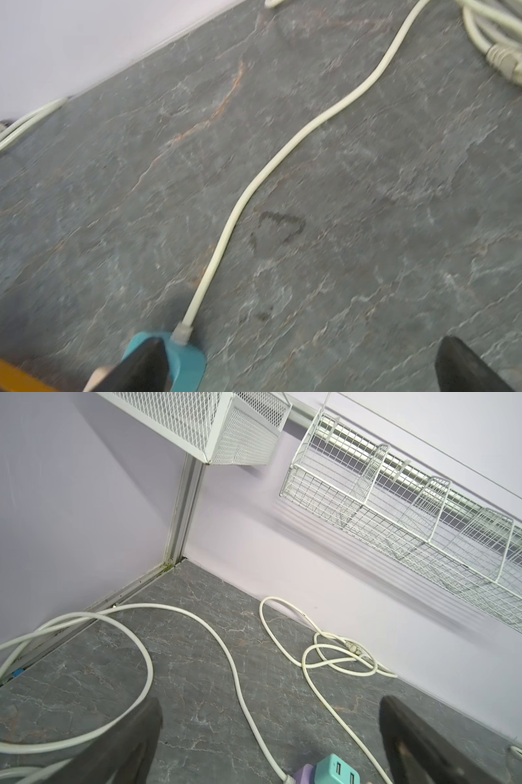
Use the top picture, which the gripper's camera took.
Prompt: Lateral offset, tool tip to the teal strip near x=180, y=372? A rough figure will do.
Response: Best guess: 8 centimetres to the left.

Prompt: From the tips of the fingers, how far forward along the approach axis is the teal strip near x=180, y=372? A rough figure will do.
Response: The teal strip near x=180, y=372 is 7 centimetres ahead.

